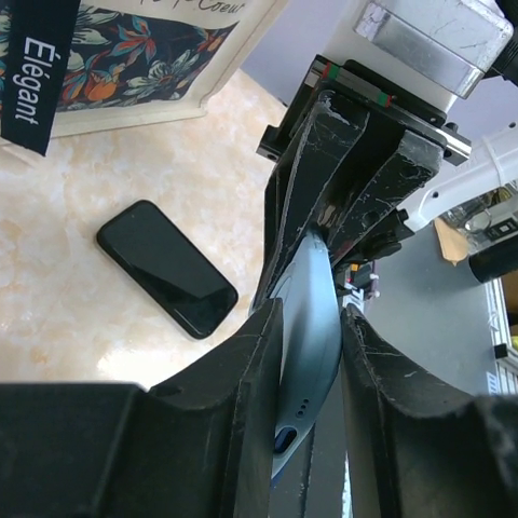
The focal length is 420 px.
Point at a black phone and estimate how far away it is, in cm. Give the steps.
Pixel: (141, 240)
Edges: (118, 215), (222, 320)
Span in pixels = √((222 − 118)² + (320 − 215)²) = 148 px
Physical span ≈ 15.0 cm
Depth = focal length × physical span / span in pixels = 420 × 15.0 / 148 = 42.6 cm
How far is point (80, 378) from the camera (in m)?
0.35
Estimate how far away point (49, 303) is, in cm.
35.4
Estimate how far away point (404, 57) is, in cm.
12.3
